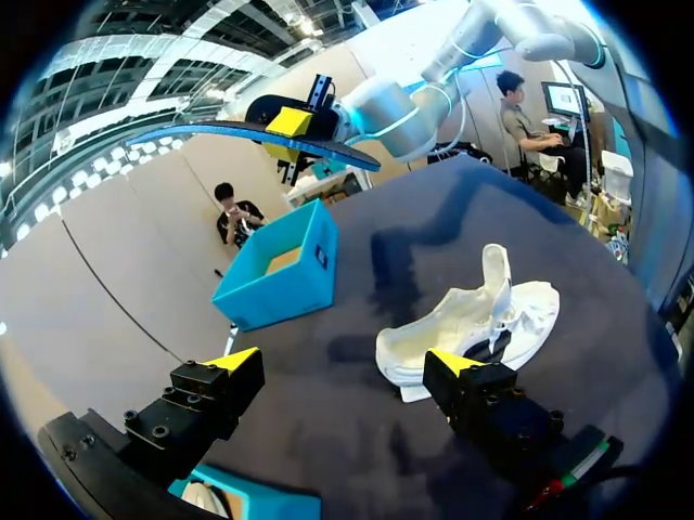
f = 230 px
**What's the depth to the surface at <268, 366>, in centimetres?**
46.3

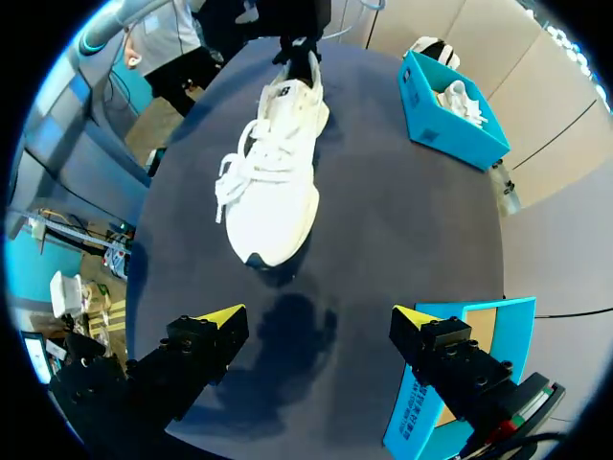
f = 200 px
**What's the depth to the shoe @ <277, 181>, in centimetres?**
18.7

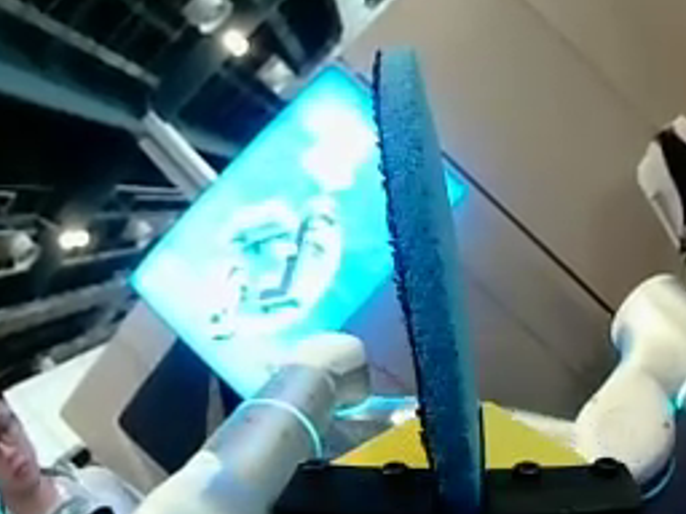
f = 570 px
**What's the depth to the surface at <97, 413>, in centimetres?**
261.0

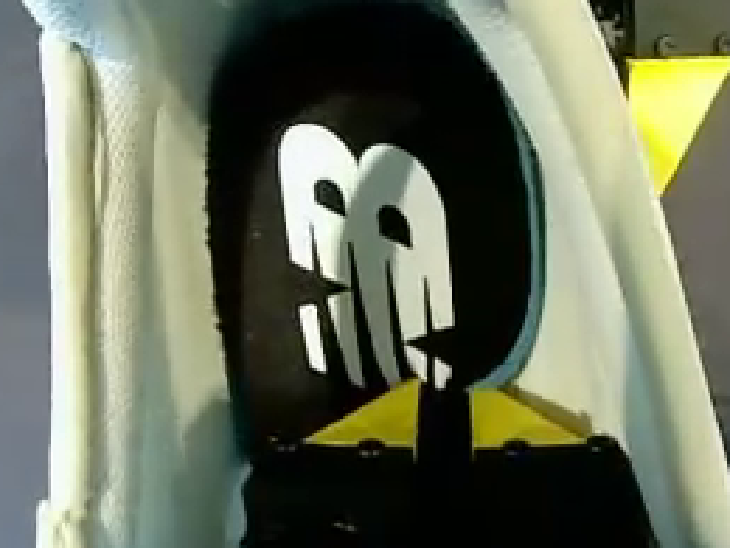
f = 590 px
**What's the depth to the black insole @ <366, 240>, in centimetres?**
11.6

